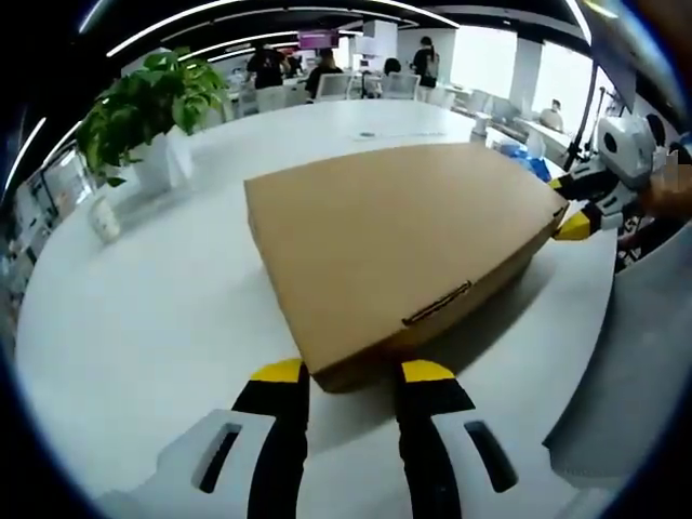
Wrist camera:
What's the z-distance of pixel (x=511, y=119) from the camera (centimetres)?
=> Maybe 268.3 cm.
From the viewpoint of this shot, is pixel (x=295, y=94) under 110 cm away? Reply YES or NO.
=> NO
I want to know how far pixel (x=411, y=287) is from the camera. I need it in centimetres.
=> It's roughly 9.6 cm from the lens.
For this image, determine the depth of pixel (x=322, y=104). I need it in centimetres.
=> Somewhere near 83.9 cm.
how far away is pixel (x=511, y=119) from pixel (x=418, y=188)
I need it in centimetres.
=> Just about 436.3 cm.
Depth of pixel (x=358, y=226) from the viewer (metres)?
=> Somewhere near 0.119 m.
